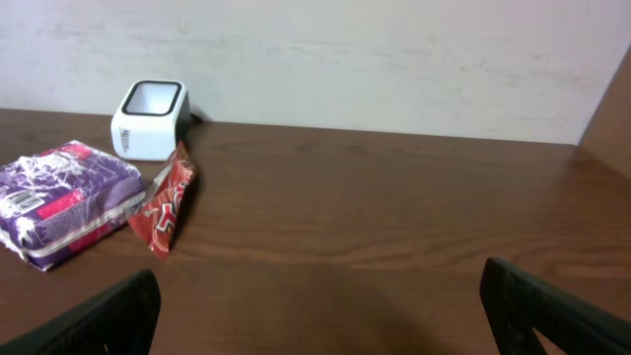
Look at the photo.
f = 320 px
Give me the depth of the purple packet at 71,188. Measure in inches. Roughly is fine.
12 inches
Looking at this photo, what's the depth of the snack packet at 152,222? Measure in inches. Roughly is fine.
12 inches
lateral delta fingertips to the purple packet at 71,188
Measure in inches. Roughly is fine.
9 inches left
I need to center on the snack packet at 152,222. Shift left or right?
left
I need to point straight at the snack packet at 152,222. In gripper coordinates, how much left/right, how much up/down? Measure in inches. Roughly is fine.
6 inches left and 4 inches down
